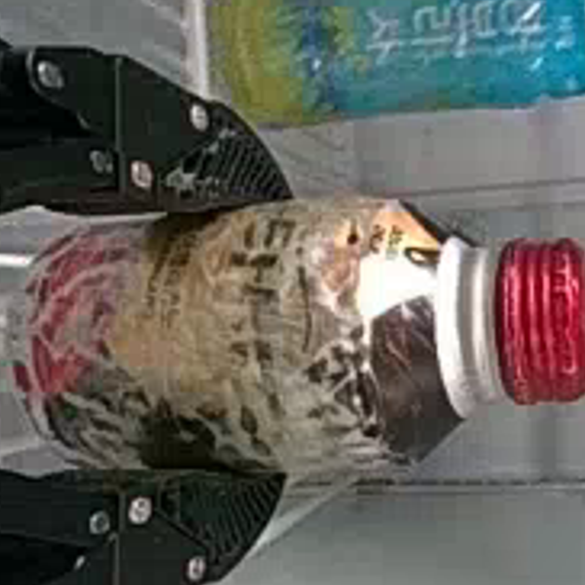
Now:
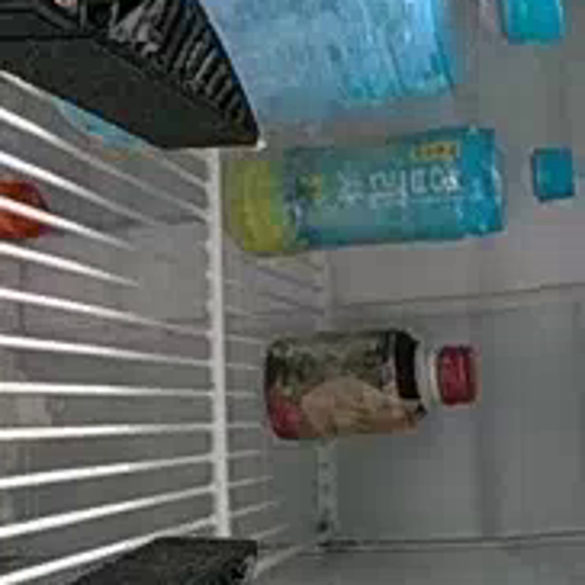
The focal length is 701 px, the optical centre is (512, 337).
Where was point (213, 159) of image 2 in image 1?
out of view
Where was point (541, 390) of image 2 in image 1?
out of view
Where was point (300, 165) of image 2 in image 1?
out of view
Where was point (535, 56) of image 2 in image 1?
out of view
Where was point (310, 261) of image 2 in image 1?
[330, 138]
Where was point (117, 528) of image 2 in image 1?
hidden
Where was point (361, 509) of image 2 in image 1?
hidden
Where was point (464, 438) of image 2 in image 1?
hidden
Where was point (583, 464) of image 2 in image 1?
out of view
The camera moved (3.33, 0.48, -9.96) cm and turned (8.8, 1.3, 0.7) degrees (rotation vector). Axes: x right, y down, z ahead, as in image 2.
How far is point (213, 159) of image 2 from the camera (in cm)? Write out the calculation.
Same point in image 1: out of view, so can't triangulate
Depth ≈ 39.9 cm
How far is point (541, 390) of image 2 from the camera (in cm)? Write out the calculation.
Same point in image 1: out of view, so can't triangulate
Depth ≈ 55.0 cm
